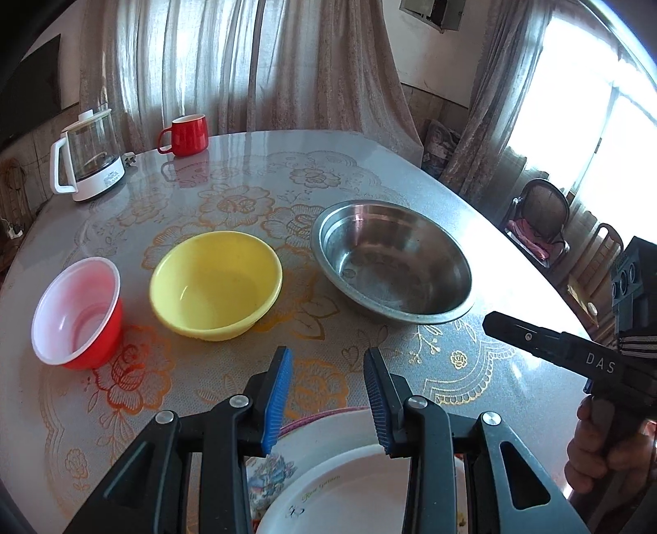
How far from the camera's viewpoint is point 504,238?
1.397 feet

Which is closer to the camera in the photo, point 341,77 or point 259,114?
point 341,77

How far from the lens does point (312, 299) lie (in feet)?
0.81

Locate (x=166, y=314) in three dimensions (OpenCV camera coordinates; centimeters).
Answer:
(-12.5, 2.1, 16.9)

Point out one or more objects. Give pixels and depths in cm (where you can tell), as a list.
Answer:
- yellow bowl [216, 286]: 23.0 cm
- kettle [88, 164]
- small red bowl [76, 312]
- table [487, 256]: 36.0 cm
- stacked plates [341, 481]: 12.3 cm
- steel bowl [392, 263]: 28.9 cm

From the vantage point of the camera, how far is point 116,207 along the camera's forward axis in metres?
0.30

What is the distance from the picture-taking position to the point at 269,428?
0.228 ft

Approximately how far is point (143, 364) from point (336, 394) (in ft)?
0.55

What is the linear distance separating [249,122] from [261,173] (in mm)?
1345

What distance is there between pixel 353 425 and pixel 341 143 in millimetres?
661

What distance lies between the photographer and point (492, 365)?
22.2cm

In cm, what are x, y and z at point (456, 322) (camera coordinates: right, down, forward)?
(14.6, 4.0, 25.5)

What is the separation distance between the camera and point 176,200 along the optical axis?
1.079ft

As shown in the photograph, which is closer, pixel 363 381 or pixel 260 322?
pixel 363 381

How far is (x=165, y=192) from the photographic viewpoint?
34.0 cm

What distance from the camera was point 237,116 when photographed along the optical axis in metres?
1.32

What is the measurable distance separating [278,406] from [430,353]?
184mm

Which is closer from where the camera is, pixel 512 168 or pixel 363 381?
pixel 363 381
